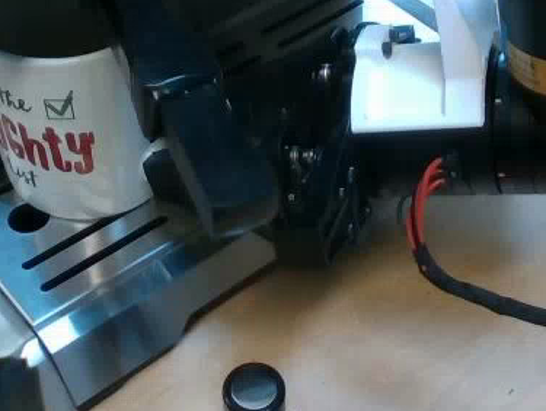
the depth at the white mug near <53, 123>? ~14.1 in.
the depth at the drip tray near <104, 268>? ~15.3 in.
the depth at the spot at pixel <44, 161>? ~14.8 in.
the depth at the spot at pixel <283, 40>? ~19.6 in.
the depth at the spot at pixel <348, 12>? ~20.3 in.
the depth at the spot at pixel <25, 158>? ~14.9 in.
